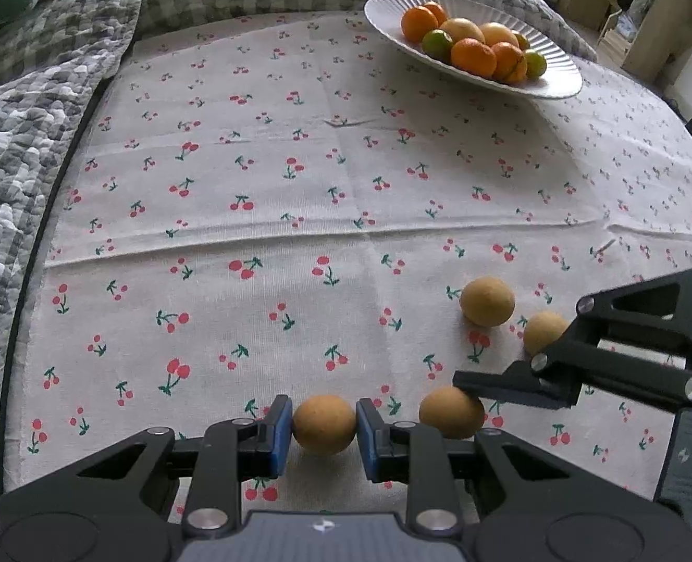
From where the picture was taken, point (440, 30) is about 273 mm away.
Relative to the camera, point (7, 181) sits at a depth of 171 mm.
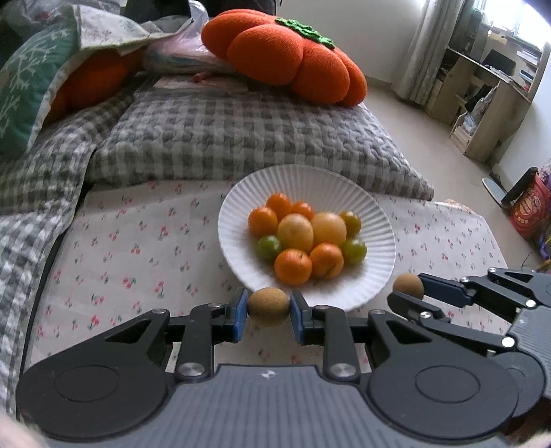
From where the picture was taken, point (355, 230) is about 305 mm away.
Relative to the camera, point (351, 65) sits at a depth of 418 mm.
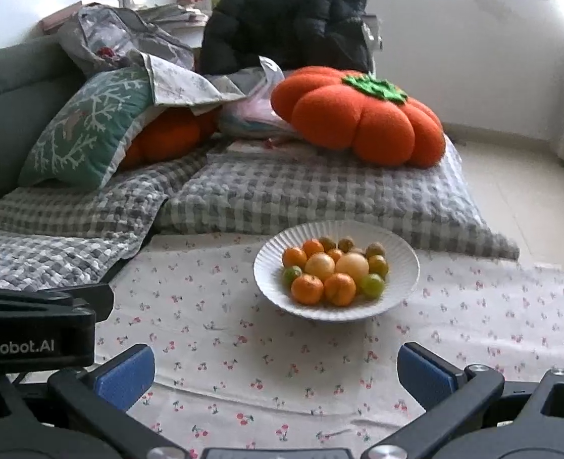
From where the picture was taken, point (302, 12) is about 1221 mm away.
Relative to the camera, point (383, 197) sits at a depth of 590 mm.
